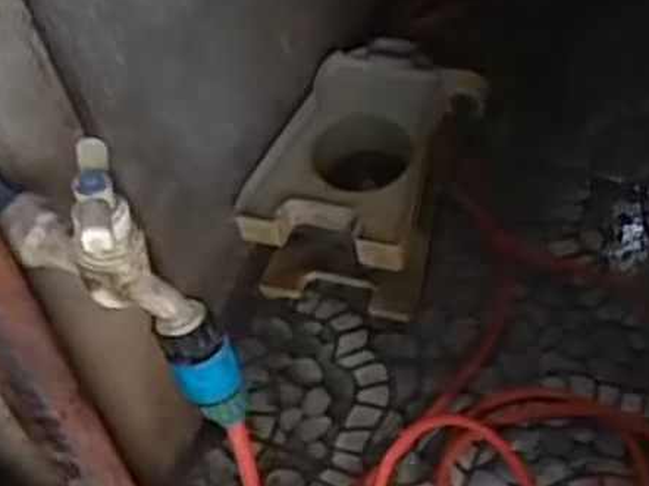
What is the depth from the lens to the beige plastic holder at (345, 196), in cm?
102.0
